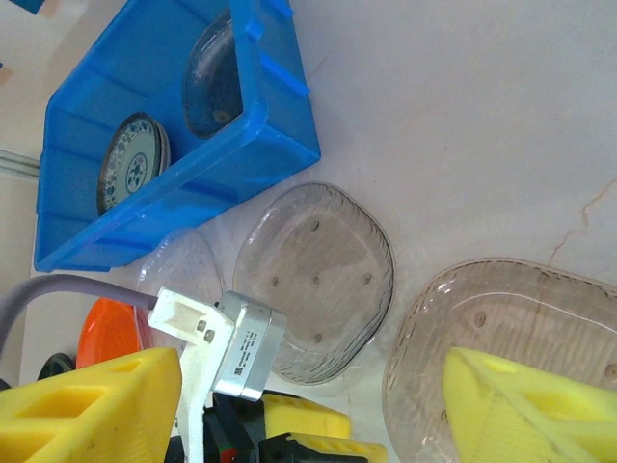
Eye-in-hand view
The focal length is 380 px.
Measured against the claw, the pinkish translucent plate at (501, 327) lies right.
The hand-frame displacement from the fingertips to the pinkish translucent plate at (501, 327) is 11.2 cm right, 7.7 cm down and 10.4 cm forward.
